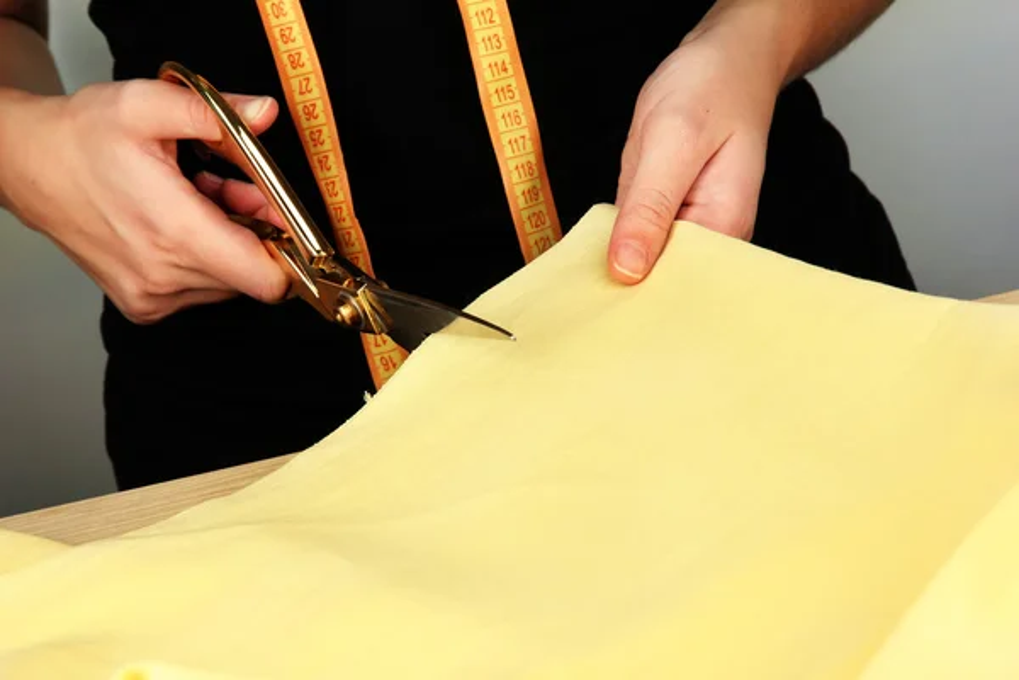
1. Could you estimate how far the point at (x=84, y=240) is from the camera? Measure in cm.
Roughly 70.8 cm from the viewpoint.
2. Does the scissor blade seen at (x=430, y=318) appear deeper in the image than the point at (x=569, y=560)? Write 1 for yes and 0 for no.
1
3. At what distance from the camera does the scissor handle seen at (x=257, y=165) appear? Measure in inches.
It's roughly 23.8 in from the lens.
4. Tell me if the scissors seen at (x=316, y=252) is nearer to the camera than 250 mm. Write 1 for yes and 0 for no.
0
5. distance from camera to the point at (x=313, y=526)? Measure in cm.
Depth: 51.0 cm.
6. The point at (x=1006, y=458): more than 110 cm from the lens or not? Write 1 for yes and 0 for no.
0
